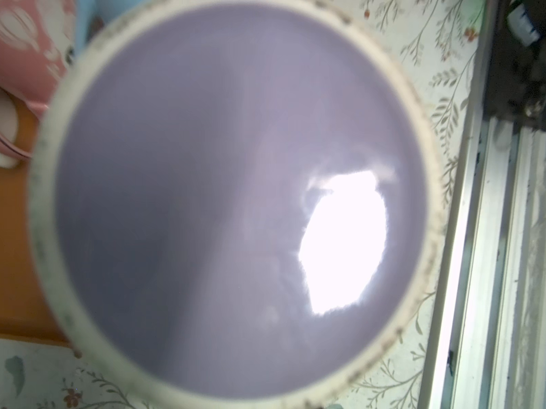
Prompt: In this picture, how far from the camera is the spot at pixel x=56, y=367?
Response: 16.7 centimetres from the camera.

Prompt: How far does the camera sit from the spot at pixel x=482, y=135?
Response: About 23.5 centimetres.

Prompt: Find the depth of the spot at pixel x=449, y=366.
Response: Estimated at 20.2 centimetres.

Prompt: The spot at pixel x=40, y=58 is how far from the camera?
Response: 13.3 centimetres or so.

